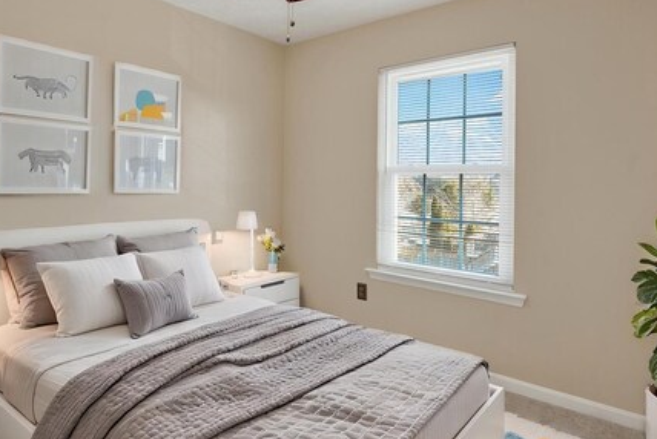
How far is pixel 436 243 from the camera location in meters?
3.64

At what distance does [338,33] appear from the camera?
3941 millimetres

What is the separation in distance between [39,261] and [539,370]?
3.04 meters

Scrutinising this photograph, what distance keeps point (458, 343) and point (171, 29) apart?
3048 millimetres

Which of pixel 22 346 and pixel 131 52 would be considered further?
pixel 131 52

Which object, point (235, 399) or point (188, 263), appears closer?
point (235, 399)

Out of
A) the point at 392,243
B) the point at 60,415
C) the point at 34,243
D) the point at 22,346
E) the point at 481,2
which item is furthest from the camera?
the point at 392,243

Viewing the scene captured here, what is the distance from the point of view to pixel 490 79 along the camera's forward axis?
3.31 meters

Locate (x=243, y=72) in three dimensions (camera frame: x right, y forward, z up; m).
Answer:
(-0.73, 3.92, 1.25)

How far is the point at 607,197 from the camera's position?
9.47ft

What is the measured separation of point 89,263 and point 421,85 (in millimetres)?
2608

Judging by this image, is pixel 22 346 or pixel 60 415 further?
pixel 22 346

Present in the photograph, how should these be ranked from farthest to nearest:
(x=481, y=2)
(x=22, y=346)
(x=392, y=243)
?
(x=392, y=243) → (x=481, y=2) → (x=22, y=346)

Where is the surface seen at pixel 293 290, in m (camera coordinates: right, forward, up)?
(-0.31, 4.14, -0.60)

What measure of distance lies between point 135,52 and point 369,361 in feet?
8.24

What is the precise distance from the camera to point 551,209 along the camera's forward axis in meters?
3.08

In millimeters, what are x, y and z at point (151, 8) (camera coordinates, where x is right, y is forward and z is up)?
(-1264, 3182, 1502)

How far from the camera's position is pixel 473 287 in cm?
340

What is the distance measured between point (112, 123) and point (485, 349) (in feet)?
9.57

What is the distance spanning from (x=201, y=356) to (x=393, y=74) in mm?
2646

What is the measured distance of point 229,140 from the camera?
3859mm

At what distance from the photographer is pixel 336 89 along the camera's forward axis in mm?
3984

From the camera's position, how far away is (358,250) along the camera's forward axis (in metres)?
3.97
